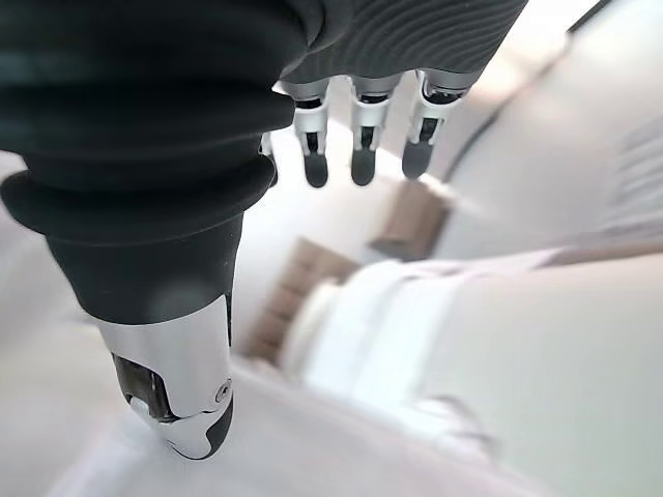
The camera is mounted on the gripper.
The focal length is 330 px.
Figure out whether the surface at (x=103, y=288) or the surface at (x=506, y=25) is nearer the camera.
the surface at (x=103, y=288)
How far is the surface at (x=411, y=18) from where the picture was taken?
79 mm
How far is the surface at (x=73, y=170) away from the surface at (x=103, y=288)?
23 mm
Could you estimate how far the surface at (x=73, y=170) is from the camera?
47 mm
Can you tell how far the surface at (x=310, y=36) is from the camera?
67 mm
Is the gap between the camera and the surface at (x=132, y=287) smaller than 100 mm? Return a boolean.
true
